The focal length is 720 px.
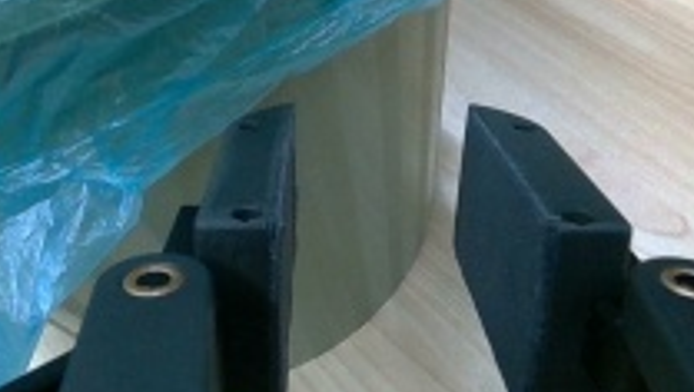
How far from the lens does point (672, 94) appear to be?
0.953ft

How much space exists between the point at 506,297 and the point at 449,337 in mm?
167

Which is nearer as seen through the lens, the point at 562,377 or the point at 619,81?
the point at 562,377

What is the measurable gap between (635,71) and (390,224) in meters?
0.14

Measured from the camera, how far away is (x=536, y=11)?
324 mm

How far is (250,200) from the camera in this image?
0.08 metres

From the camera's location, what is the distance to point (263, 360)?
79 mm

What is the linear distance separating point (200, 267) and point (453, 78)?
0.25 metres

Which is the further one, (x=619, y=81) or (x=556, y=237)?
(x=619, y=81)

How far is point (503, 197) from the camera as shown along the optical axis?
9.0cm

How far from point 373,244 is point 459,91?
0.10m

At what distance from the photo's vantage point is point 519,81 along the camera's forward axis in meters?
0.30

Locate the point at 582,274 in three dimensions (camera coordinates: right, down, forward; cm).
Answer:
(2.4, 0.8, 7.8)

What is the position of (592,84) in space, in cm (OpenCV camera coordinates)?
(10.0, -4.6, 29.8)

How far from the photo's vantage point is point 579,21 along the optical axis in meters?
0.32

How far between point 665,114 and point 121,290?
26.4 cm

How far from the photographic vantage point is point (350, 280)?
0.24 meters

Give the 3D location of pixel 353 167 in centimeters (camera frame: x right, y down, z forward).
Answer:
(0.2, -0.8, 20.3)

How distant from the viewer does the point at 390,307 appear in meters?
0.26
